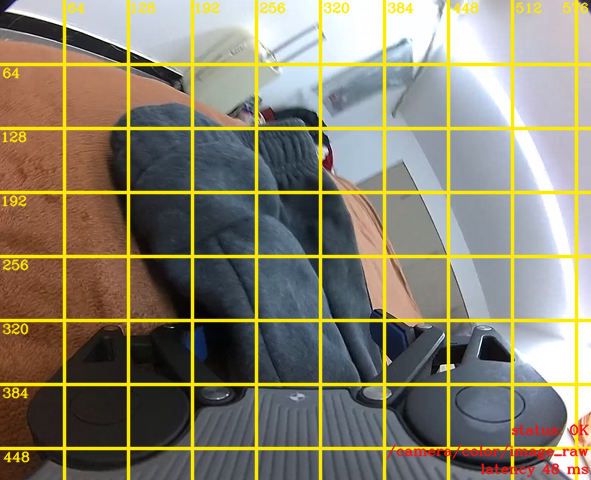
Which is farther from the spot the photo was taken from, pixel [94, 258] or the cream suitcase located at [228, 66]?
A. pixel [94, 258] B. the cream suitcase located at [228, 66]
B. the cream suitcase located at [228, 66]
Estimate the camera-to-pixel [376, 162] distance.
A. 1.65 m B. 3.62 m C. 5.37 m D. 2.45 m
B. 3.62 m
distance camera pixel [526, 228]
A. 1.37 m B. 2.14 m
B. 2.14 m
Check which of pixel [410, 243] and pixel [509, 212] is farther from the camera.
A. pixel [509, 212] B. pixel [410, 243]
B. pixel [410, 243]
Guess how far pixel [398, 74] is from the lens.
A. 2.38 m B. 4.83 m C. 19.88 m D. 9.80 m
A. 2.38 m
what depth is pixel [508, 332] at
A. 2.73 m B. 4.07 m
A. 2.73 m
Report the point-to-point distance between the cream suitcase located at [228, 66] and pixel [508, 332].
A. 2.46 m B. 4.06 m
B. 4.06 m
